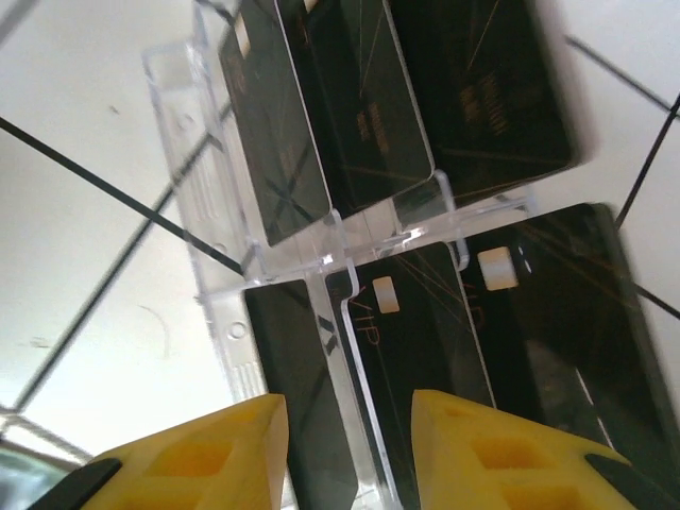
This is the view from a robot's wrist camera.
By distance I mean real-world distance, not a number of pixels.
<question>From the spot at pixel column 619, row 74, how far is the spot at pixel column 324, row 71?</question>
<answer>19.9 cm</answer>
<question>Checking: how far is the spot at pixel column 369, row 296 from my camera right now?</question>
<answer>13.3 cm</answer>
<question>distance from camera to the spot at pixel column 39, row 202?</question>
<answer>18.1 cm</answer>
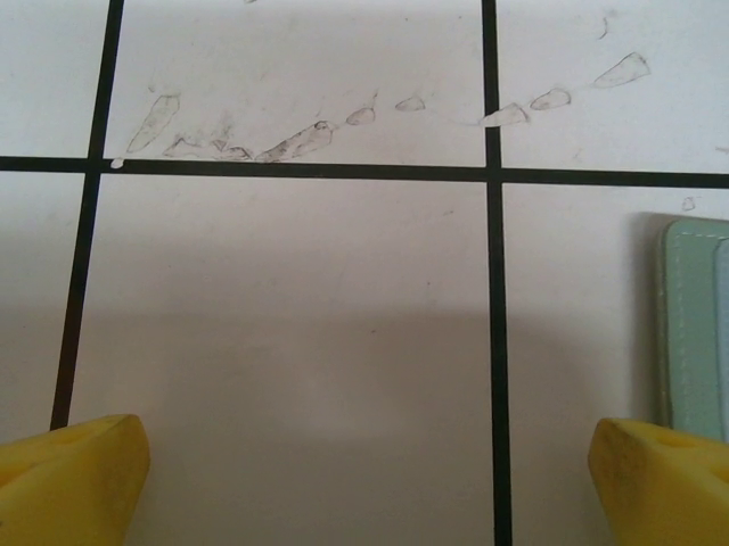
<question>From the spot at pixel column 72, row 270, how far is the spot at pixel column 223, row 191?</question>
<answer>4.1 cm</answer>
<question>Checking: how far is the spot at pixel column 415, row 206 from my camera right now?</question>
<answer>11.0 cm</answer>
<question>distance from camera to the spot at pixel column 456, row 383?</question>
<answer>10.3 cm</answer>
